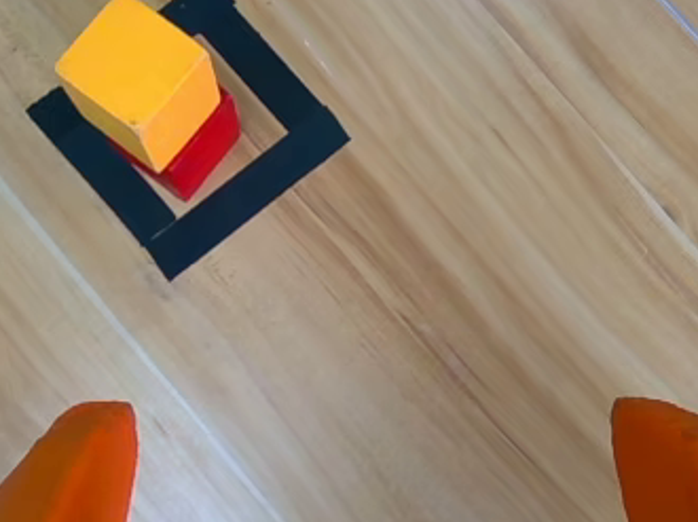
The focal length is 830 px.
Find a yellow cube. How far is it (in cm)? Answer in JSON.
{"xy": [138, 79], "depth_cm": 28.5}
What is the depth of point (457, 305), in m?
0.363
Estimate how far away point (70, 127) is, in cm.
36.6
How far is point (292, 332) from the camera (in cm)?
36.0
